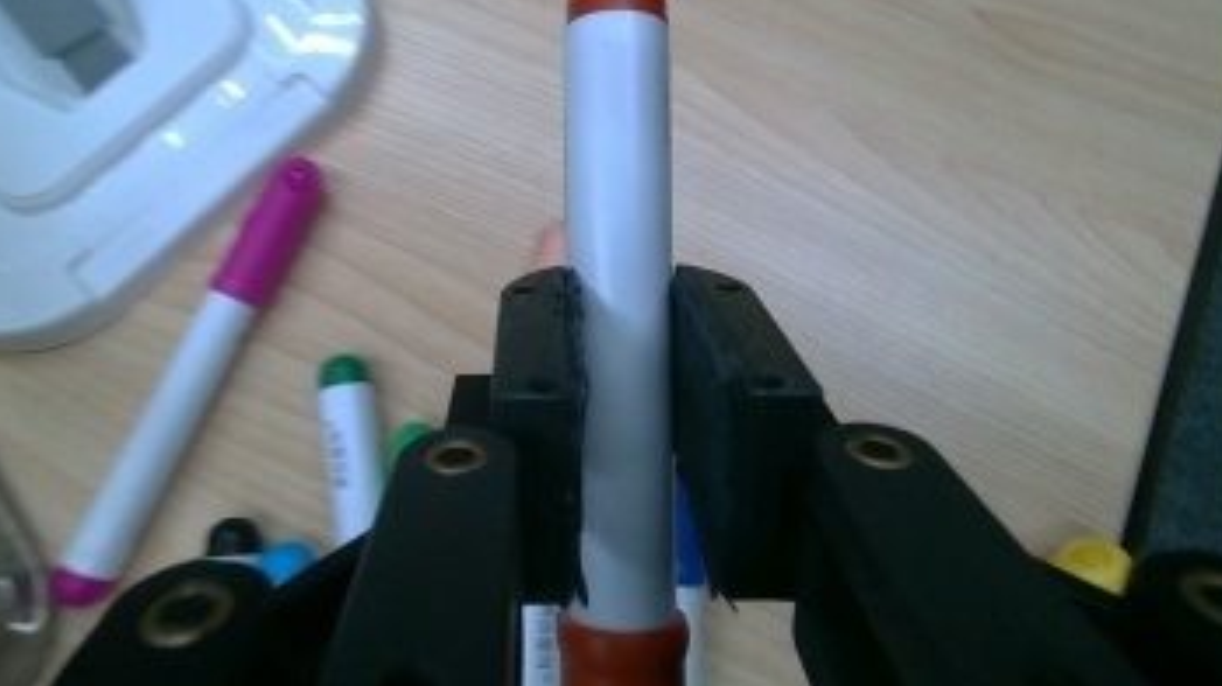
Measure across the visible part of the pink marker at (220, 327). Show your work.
Physical span ≈ 13.5 cm
Endpoints: (69, 604), (310, 165)
Span in pixels = sqrt((310 - 69)^2 + (604 - 165)^2) = 501 px
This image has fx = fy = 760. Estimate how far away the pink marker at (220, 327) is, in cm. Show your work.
Depth = focal length * physical span / span in pixels = 760 * 13.5 / 501 = 20.5 cm
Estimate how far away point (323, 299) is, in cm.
23.1
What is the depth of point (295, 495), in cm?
21.4
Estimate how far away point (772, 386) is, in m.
0.075
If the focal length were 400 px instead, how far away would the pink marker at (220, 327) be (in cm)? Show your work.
Depth = focal length * physical span / span in pixels = 400 * 13.5 / 501 = 10.8 cm
